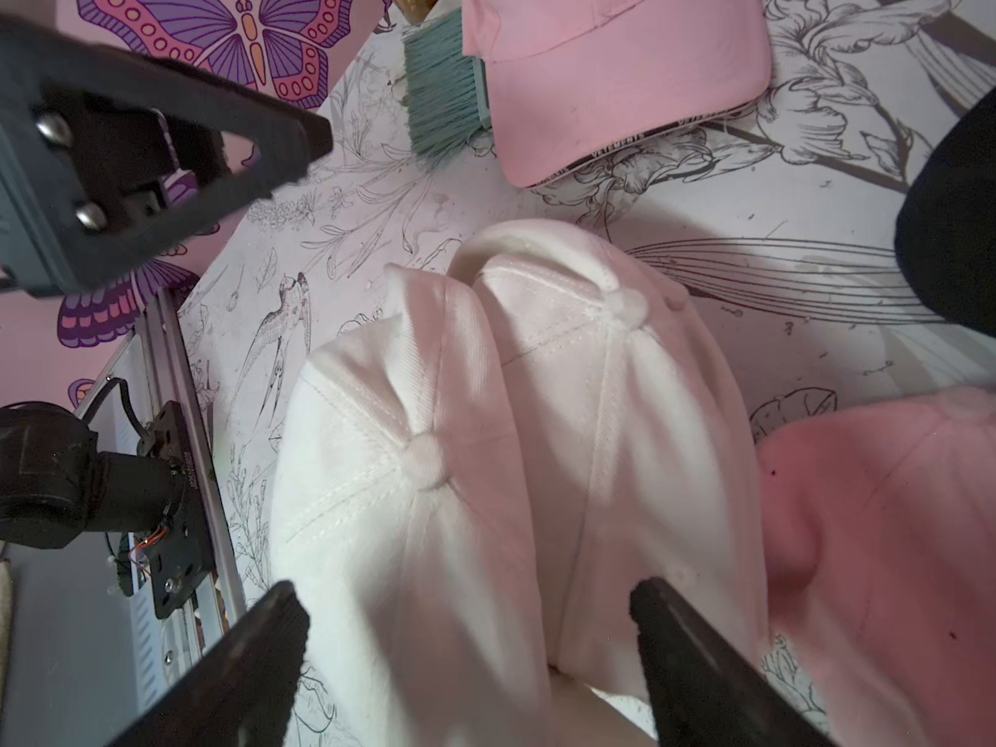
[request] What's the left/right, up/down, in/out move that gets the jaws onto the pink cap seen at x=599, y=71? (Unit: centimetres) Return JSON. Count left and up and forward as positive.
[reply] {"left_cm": -7.0, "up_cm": 12.0, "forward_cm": 20.9}
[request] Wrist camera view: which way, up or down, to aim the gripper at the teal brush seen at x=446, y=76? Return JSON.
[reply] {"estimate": "up"}
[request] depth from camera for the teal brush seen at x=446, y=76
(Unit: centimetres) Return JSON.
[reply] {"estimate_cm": 34.5}
